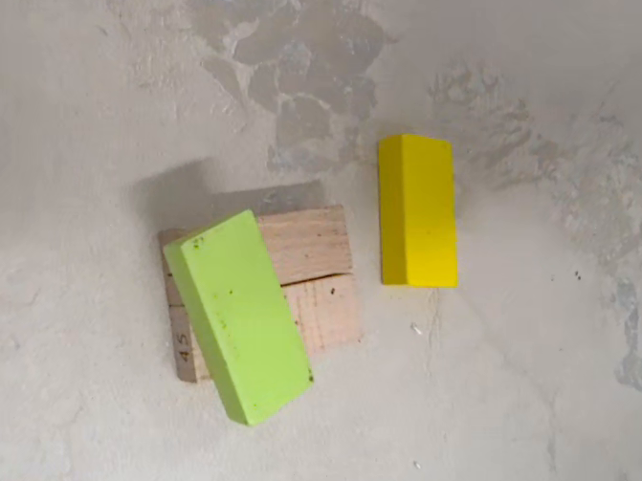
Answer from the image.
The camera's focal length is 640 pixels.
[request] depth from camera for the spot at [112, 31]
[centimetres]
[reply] 21.8 cm
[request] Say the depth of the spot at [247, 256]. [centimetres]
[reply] 21.3 cm
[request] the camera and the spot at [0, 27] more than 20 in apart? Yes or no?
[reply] No
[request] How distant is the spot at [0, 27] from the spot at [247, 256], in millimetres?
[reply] 109 mm
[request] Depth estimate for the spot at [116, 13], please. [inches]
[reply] 8.7 in
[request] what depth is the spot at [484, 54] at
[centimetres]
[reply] 34.9 cm
